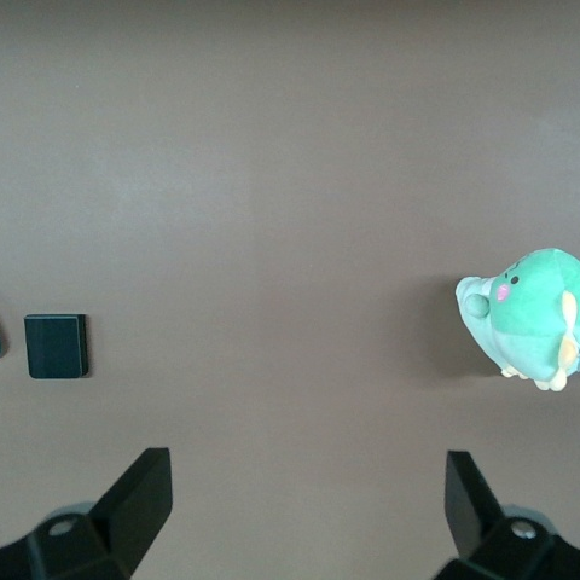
To grasp the phone, the gripper must open about 7.8 centimeters.
Going straight from the phone at x=57, y=346 to the green plush dinosaur at x=537, y=312 covers 58.1 centimeters.
Weighing the phone against the green plush dinosaur for camera distance, the nearer is the green plush dinosaur.
